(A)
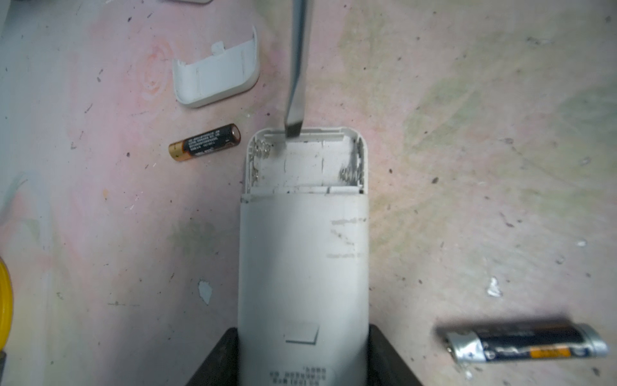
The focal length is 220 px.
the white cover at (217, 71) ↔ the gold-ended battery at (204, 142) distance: 0.043 m
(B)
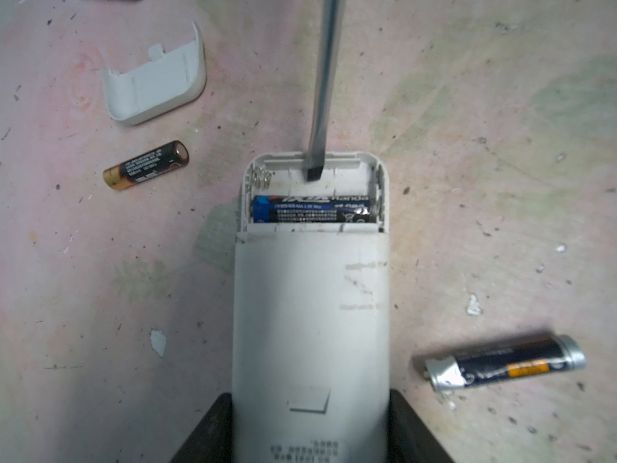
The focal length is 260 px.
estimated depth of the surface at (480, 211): 0.092 m
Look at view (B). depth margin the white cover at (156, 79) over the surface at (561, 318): 0.053 m
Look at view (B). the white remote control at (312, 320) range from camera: 0.083 m
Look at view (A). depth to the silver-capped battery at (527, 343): 0.075 m
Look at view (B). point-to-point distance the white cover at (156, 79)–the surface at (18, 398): 0.192 m
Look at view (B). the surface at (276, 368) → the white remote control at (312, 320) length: 0.018 m
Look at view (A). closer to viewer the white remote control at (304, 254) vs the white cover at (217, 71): the white remote control
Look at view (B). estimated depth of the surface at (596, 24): 0.090 m
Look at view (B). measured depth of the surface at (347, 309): 0.082 m
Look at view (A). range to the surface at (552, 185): 0.082 m
